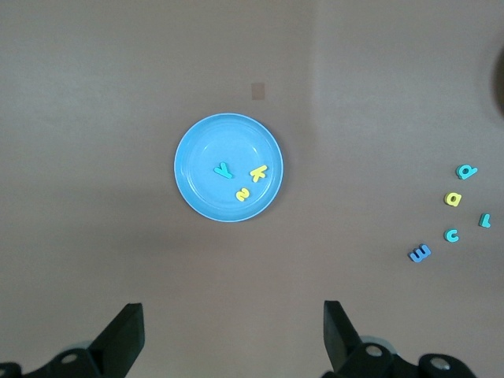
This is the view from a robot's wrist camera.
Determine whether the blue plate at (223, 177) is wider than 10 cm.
yes
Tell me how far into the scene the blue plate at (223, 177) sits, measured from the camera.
57 cm, roughly.
